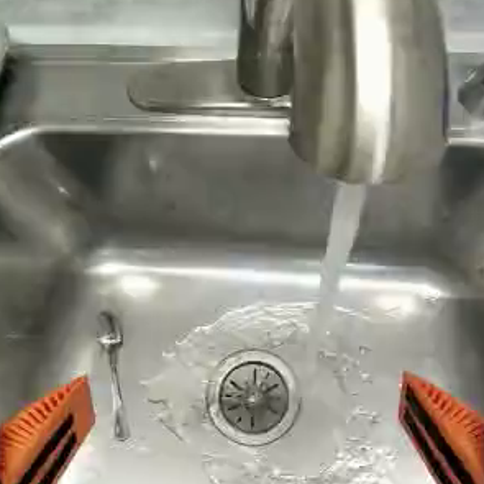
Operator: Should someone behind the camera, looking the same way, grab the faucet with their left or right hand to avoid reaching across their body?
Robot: Right.
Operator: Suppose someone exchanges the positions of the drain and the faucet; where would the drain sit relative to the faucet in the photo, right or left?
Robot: Right.
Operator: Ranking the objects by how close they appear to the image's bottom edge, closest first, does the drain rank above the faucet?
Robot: Yes.
